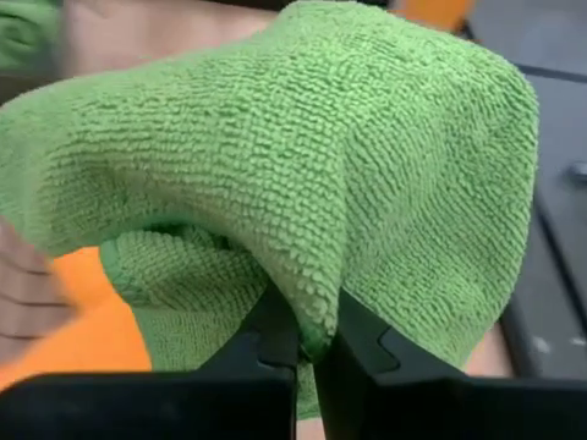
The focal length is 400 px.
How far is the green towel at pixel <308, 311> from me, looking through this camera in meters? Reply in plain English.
The camera sees the green towel at pixel <308, 311> at a depth of 0.08 m.

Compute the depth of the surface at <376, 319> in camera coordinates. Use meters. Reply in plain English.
The surface at <376, 319> is at a depth of 0.08 m.

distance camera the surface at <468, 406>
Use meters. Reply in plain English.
In this image, the depth of the surface at <468, 406> is roughly 0.04 m.

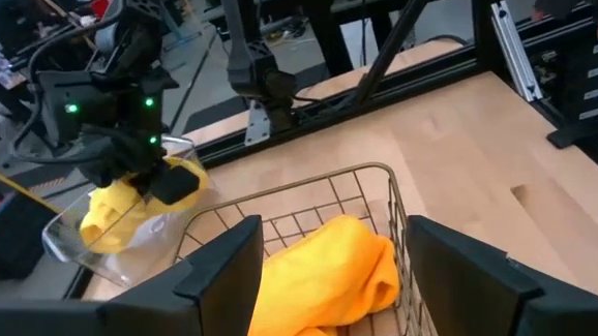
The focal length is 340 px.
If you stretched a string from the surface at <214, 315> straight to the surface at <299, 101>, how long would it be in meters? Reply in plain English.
Straight-line distance, the surface at <214, 315> to the surface at <299, 101>: 0.66 m.

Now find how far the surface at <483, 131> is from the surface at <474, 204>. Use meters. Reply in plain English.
The actual distance between the surface at <474, 204> and the surface at <483, 131> is close to 0.14 m.

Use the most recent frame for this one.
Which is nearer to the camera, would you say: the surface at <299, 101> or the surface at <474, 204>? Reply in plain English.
Of the surface at <474, 204> and the surface at <299, 101>, the one nearer the lens is the surface at <474, 204>.

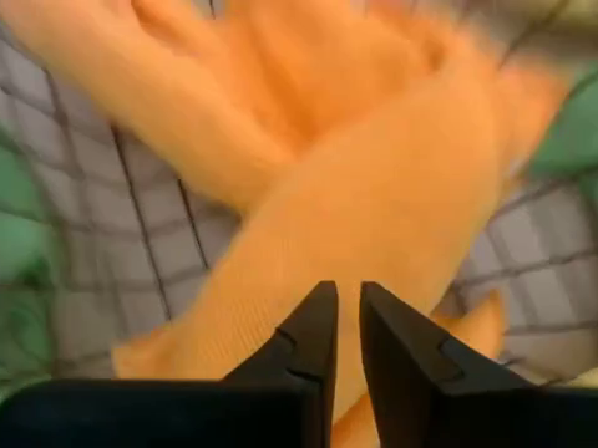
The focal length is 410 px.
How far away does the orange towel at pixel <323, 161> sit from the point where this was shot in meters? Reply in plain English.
In camera coordinates, the orange towel at pixel <323, 161> has a depth of 0.14 m.

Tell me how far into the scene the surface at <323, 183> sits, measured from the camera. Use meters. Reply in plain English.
The distance from the camera to the surface at <323, 183> is 0.14 m.

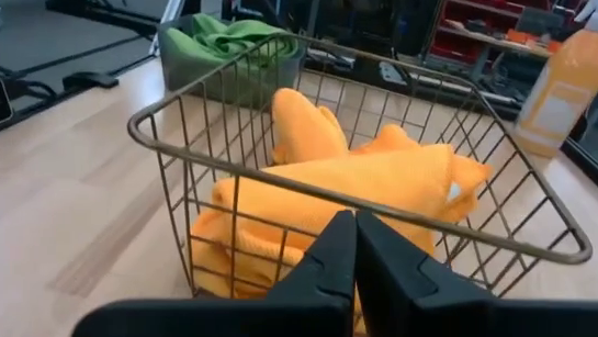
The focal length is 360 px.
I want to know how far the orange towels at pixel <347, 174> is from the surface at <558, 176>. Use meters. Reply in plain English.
The orange towels at pixel <347, 174> and the surface at <558, 176> sit about 0.44 m from each other.

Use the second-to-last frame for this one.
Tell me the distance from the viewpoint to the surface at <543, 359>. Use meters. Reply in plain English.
Measured from the camera, the surface at <543, 359> is 0.21 m away.

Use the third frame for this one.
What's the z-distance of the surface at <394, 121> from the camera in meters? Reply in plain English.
Seen from the camera, the surface at <394, 121> lies at a depth of 0.14 m.

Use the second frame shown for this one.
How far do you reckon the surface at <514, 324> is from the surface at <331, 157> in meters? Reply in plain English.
In the real scene, the surface at <514, 324> and the surface at <331, 157> are separated by 0.50 m, point to point.

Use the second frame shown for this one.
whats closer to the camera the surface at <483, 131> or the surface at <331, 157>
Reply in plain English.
The nearer to the camera, of the surface at <483, 131> and the surface at <331, 157>, is the surface at <483, 131>.

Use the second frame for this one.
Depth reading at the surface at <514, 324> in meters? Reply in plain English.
From the lens, the surface at <514, 324> is about 0.06 m away.

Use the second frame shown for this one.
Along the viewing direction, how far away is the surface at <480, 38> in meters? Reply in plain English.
From the lens, the surface at <480, 38> is about 0.54 m away.

